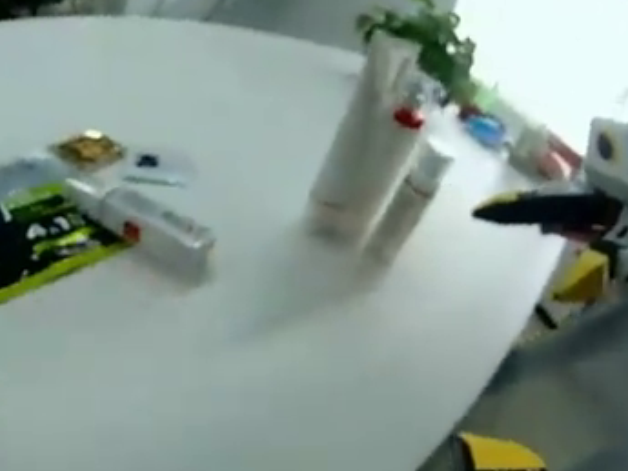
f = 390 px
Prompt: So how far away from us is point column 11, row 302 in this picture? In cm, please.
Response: 17.9 cm from the camera.

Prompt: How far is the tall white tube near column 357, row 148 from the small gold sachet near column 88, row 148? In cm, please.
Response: Looks like 25.5 cm.

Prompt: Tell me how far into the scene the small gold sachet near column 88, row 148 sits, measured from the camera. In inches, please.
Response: Somewhere near 12.9 in.

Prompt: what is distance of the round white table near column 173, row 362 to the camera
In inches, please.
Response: Looks like 8.0 in.

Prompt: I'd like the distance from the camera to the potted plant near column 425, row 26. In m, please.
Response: I'd say 0.926 m.

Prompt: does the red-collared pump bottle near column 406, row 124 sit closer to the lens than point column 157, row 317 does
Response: No

